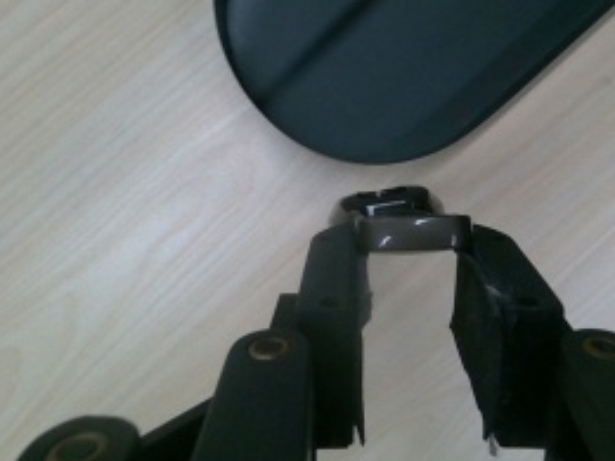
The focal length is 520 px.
Operator: Is the gap between the camera and the spot at pixel (429, 133) smaller than 30 inches? Yes or no?
Robot: yes
Operator: Out of the spot at pixel (10, 429) and the spot at pixel (303, 410), which one is the farther away?
Robot: the spot at pixel (10, 429)
Operator: Checking: how far is the spot at pixel (419, 455) from my camera right now, in inches?
Robot: 11.3 inches
Operator: Need depth of the spot at pixel (500, 5) from the camera. (Unit: inches)
Robot: 10.3 inches
Operator: Guess how far the spot at pixel (334, 457) is from the lens. (Unit: inches)
Robot: 11.4 inches
